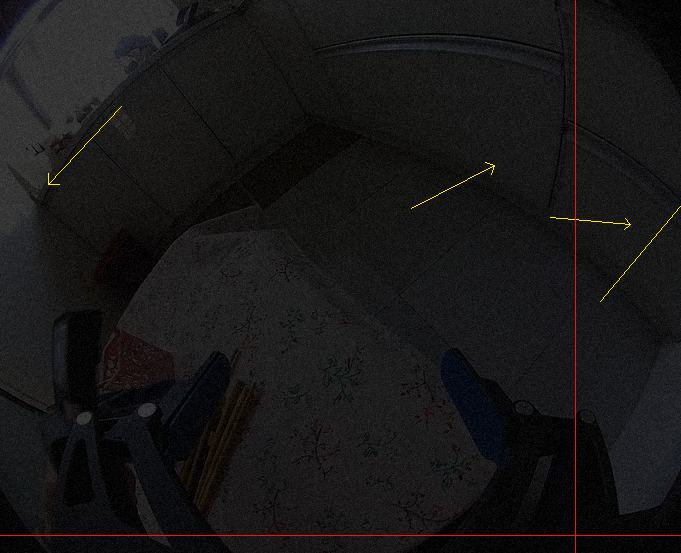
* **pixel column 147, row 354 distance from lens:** 11.7 inches
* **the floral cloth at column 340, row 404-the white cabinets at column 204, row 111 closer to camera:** the floral cloth
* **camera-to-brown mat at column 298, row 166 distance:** 39.0 inches
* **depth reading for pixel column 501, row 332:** 16.4 inches
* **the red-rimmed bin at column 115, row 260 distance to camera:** 29.3 inches
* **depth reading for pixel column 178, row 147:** 34.4 inches
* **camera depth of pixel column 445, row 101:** 16.6 inches
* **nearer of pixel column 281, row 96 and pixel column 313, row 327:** pixel column 313, row 327
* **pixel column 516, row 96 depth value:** 10.7 inches
